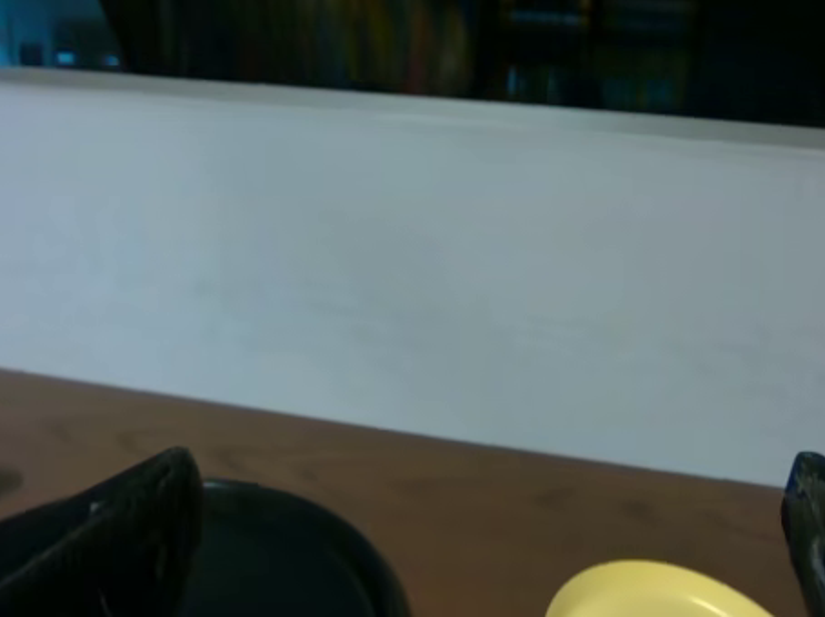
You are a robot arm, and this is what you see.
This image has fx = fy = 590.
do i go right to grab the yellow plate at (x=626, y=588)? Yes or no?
Yes.
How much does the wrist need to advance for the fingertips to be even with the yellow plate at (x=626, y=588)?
0.229 meters.
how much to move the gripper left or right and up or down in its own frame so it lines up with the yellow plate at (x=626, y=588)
Right: 0.102 meters, down: 0.309 meters.
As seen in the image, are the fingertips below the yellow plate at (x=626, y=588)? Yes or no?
No.
